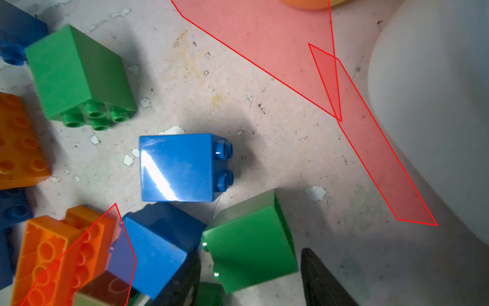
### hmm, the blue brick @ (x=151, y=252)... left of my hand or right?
left

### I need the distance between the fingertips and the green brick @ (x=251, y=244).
0.6 inches

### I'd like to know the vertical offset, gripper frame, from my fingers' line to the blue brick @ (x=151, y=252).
up by 0.2 inches

